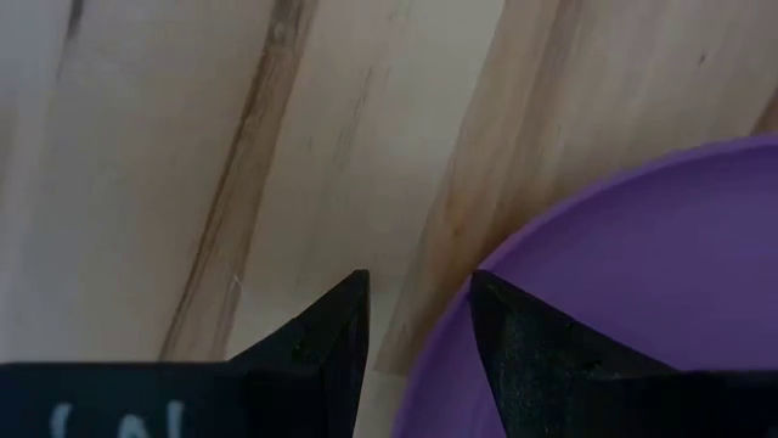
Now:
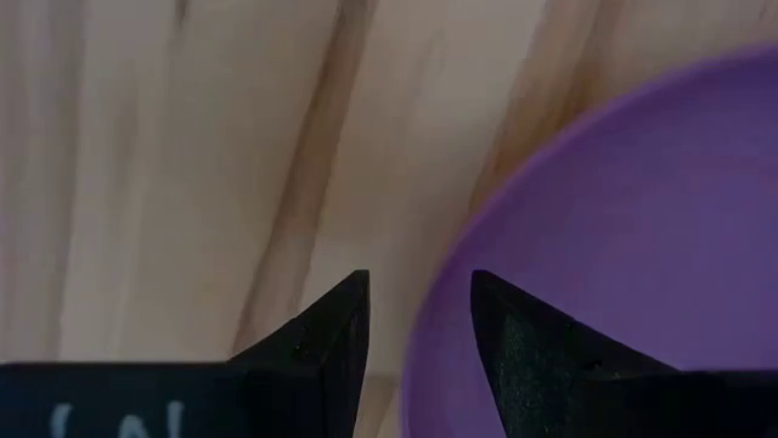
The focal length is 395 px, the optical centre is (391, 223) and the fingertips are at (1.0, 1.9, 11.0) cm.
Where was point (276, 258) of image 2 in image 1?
[195, 302]
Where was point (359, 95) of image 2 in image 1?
[291, 129]
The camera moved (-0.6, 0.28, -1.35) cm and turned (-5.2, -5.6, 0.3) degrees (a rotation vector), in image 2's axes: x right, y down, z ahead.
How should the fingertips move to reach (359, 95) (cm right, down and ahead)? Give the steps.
Same point in image 1: (291, 129)
Lens distortion: small
Corrected for the turn = (291, 129) rotated by (5.2, 5.6, -0.3) degrees = (329, 93)
Shift in x = 329 - 359 = -30 px
Pixels from centre = 329 - 391 = -62 px
Depth = (focal length × move right - pixels from centre × move ahead) / shift = (395 × (-0.6) - (-62) × (-1.35)) / (-30) = (-237 - 83.7) / (-30) = -320.7 / (-30) = 10.7 cm
Right of the camera = (x - centre x) × depth / focal length = (359 - 391) × 10.7 / 395 = -0.9 cm
Down from the camera = (y - centre y) × depth / focal length = (95 - 223) × 10.7 / 395 = -3.5 cm
From the fingertips = (right, down, depth) - fingertips = (-0.9, -3.5, 10.7) - (1.0, 1.9, 11.0) = (-1.9, -5.4, -0.3) cm
Between the fingers? no
